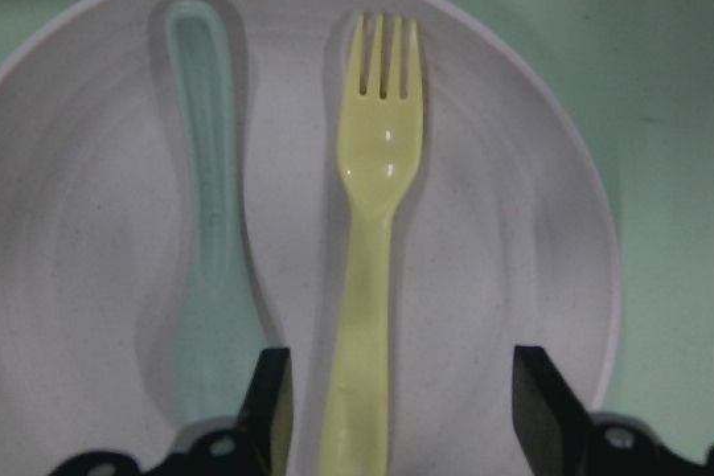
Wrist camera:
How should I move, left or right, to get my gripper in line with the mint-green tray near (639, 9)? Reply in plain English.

To line up with the mint-green tray near (639, 9), the gripper must shift right.

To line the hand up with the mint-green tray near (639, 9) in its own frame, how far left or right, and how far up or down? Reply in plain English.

To line the gripper up with the mint-green tray near (639, 9) in its own frame, it should move 0.076 m to the right and 0.101 m up.

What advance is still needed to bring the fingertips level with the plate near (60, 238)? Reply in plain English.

Only counting the approach direction, the plate near (60, 238) is forward of the fingertip plane by 0.035 m.

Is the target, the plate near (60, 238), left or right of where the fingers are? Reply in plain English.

For alignment with the plate near (60, 238), the direction of travel is left.

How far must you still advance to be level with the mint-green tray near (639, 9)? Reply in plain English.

The axial distance from the jaws to the mint-green tray near (639, 9) is 0.042 m.

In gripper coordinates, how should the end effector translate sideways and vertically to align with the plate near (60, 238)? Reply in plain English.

To center the plate near (60, 238) on the tool axis, the gripper moves 0.105 m to the left and 0.030 m up.

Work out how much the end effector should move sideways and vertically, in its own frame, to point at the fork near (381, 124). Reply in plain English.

To line the gripper up with the fork near (381, 124) in its own frame, it should move 0.005 m to the left and 0.066 m up.

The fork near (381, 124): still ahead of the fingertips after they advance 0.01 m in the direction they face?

yes

